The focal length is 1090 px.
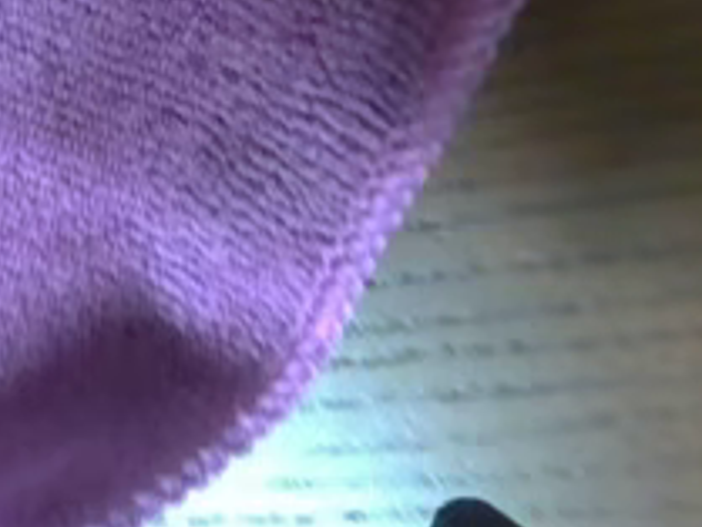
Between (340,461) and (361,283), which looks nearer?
(361,283)

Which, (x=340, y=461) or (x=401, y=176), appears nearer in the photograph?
(x=401, y=176)

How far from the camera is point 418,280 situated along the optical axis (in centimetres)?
13.3

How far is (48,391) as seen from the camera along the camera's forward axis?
0.13 meters

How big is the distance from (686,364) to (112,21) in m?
0.07

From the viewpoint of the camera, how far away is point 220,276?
0.12 m

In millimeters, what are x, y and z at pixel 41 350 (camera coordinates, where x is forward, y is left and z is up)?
(131, 38, -11)

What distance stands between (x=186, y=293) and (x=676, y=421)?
0.06 meters

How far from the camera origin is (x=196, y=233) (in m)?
0.12

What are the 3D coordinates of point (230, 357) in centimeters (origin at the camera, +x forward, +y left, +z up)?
(12.4, 1.4, -1.1)

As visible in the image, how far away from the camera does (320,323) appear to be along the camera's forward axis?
0.12 meters

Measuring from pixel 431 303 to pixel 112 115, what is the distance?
4.3 centimetres

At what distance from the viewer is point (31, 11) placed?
0.388ft

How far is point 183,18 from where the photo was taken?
0.384 feet

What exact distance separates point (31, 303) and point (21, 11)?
0.117ft

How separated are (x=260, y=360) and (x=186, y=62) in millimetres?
34

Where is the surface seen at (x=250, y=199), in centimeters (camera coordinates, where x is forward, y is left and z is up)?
(12.0, 1.1, 0.7)

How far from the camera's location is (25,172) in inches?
4.86

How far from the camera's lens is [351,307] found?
121 millimetres

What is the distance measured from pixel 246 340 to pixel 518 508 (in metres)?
0.04
